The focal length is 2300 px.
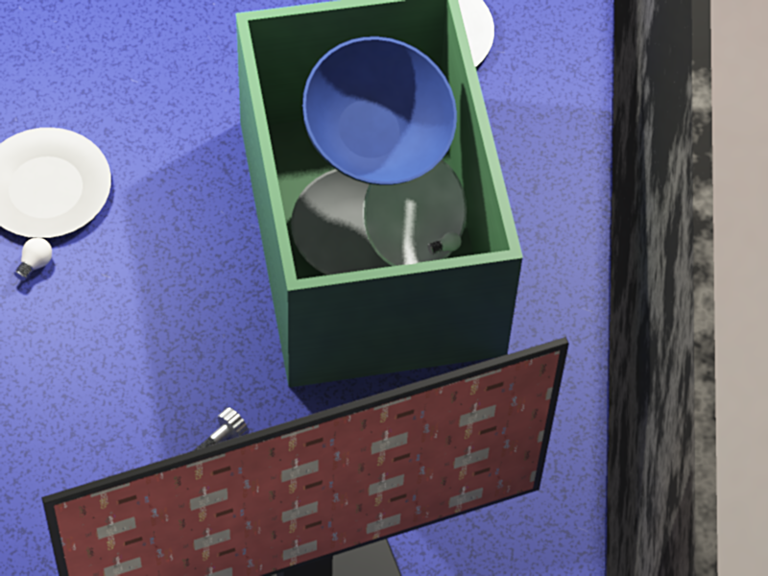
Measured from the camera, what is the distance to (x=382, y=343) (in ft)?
8.59

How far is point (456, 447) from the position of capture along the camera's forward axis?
2.29 m

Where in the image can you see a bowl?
(415, 215)

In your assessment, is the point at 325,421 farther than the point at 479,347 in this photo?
No

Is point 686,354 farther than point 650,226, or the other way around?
point 650,226

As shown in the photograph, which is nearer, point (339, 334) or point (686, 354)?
point (686, 354)

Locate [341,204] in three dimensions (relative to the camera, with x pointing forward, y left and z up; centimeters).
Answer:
(279.1, 5.2, 10.2)

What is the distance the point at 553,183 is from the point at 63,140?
1.980 ft

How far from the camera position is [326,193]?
9.137 feet

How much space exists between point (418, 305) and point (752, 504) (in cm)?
125.7

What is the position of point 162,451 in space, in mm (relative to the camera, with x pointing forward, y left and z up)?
(2622, 252, -187)

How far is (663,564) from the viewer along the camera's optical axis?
91.20 inches

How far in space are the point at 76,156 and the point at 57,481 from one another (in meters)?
0.44

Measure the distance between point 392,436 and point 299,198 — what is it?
613 mm

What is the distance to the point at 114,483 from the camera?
209.0 cm

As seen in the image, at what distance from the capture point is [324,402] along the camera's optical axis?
8.729 ft

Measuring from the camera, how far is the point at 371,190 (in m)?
2.68

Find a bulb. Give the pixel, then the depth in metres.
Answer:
(33, 257), 2.715 metres

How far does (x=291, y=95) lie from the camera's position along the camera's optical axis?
2810mm
